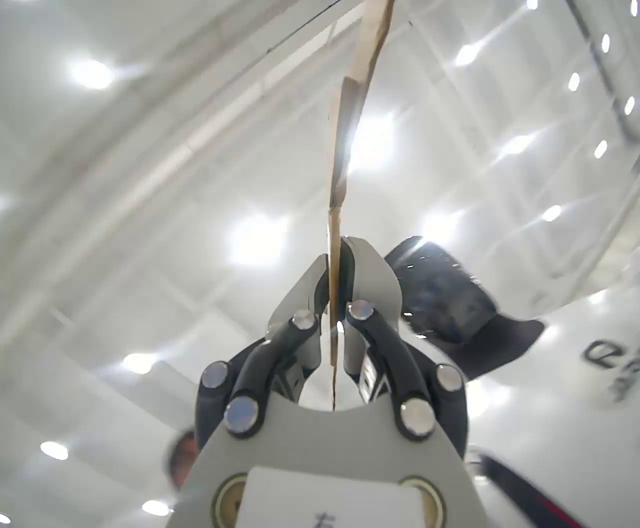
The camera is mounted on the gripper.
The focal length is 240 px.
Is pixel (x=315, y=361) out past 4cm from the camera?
yes
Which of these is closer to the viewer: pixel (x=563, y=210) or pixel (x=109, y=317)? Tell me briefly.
Pixel (x=563, y=210), it seems.
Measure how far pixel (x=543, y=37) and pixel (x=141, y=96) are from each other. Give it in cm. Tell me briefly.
Best guess: 611cm.
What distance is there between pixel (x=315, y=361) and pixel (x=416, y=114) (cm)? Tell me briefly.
About 446cm apart.
